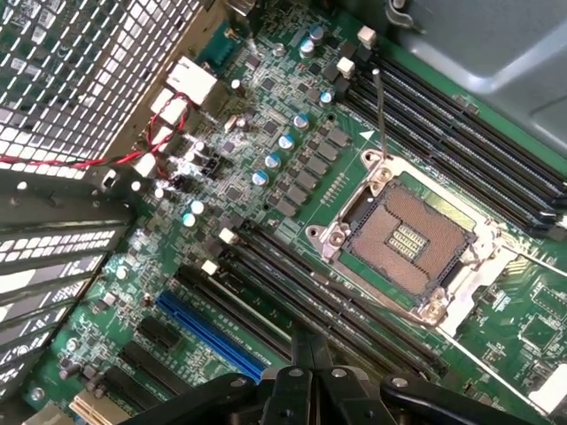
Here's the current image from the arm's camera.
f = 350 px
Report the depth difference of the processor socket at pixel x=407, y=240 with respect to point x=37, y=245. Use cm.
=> 5.4 centimetres
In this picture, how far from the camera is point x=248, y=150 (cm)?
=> 21.5 centimetres
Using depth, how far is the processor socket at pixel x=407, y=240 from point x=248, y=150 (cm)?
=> 11.0 centimetres
